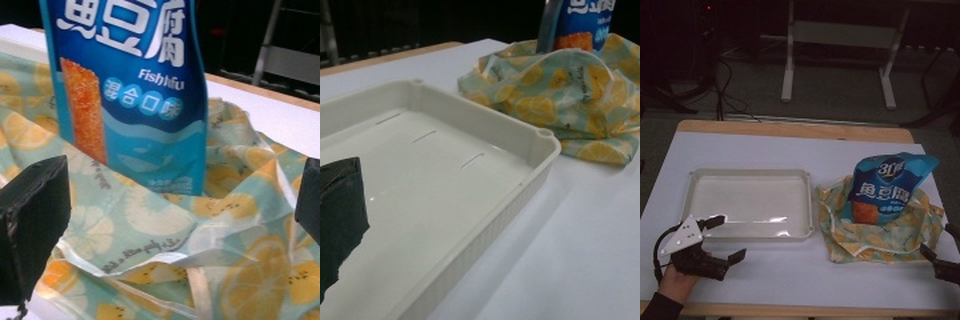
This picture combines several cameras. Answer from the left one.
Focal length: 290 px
Prompt: Can you tell me whether pixel (292, 271) or pixel (87, 48) is closer to the camera? Reply in plain English.
Response: Pixel (292, 271) is nearer.

Prompt: Which is more close to camera, the pouch at (130, 94) or pixel (232, 287)? Reply in plain English.
Response: The nearer one is pixel (232, 287).

Prompt: How far away from the viewer does pixel (97, 43) sit (inches)? Reply in plain English.
Response: Estimated at 7.6 inches.

